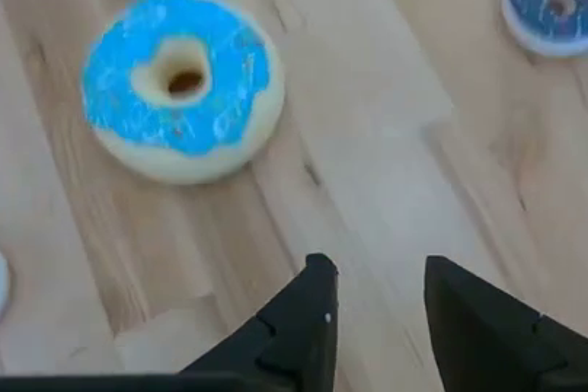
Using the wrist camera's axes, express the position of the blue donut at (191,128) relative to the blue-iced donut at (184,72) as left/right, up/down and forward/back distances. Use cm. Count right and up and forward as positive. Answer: 0.9, -2.7, -2.0
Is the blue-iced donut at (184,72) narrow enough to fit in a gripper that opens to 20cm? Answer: yes
